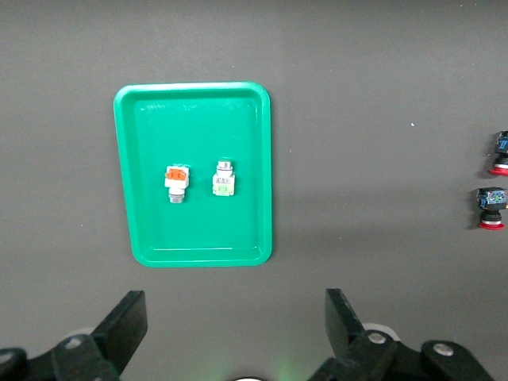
Seen through the front of a slide of this image, which side holds the green tray located at (152, 230), left or right?
Left

Viewed in portrait after a clockwise quarter-turn, does the green tray located at (152, 230) lie toward the bottom or top?
Top

